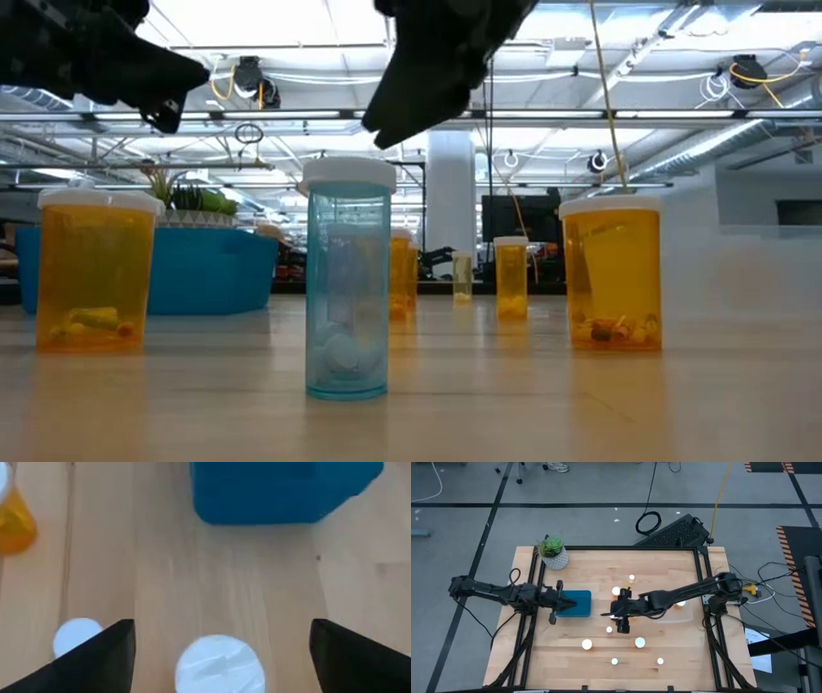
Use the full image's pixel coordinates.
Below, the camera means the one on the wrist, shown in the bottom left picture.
> Going 2cm along the direction the fingers point: short of the white cap at pixel (219,682) still?
Yes.
> In the wrist camera, up or down from the end effector centerline, how far is the white cap at pixel (219,682)? A rough figure will do.
Down 5cm.
